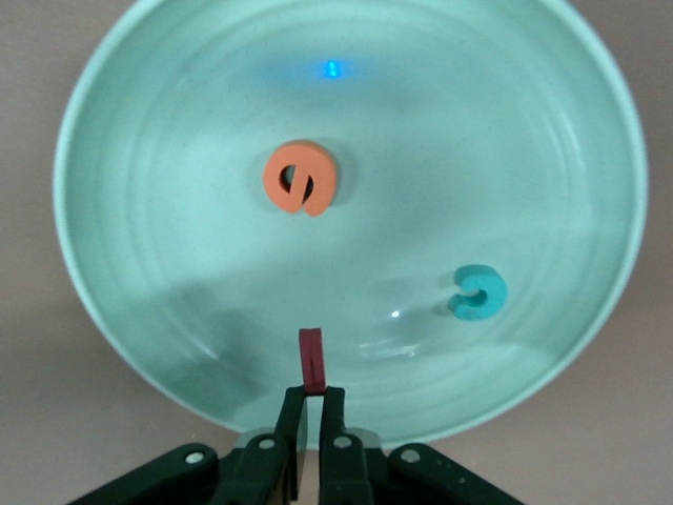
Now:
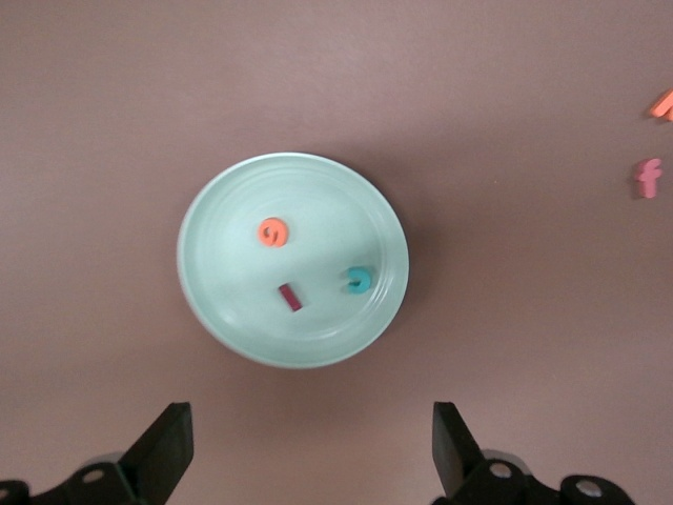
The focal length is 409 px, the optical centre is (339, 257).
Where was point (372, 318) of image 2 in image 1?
[494, 369]
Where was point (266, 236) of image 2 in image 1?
[284, 186]
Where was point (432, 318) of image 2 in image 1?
[591, 361]
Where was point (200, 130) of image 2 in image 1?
out of view
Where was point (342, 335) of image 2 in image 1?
[423, 392]
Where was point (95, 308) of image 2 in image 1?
out of view
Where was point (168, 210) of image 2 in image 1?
[34, 104]
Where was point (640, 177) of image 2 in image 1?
out of view
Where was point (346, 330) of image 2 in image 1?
[433, 385]
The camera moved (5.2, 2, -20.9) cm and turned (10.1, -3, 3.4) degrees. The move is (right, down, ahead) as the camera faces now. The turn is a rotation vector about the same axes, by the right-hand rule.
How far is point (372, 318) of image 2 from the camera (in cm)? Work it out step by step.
Match in image 1: (494, 369)
Lens distortion: small
With the camera's turn undone = (494, 369) rotated by (-10.1, 3, -3.4) degrees = (540, 444)
Parallax in x = 540 − 372 = 168 px
Pixels from centre = 540 − 339 = 201 px
Depth = (focal length × move right − pixels from centre × move ahead) / parallax = (409 × 5.2 − 201 × (-20.9)) / 168 = (2126.8 − (-4200.9)) / 168 = 6327.7 / 168 = 37.7 cm
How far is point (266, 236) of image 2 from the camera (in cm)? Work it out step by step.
Match in image 1: (284, 186)
Lens distortion: small
With the camera's turn undone = (284, 186) rotated by (-10.1, 3, -3.4) degrees = (304, 262)
Parallax in x = 304 − 266 = 38 px
Pixels from centre = 304 − 339 = -35 px
Depth = (focal length × move right − pixels from centre × move ahead) / parallax = (409 × 5.2 − (-35) × (-20.9)) / 38 = (2126.8 − 731.5) / 38 = 1395.3 / 38 = 36.7 cm
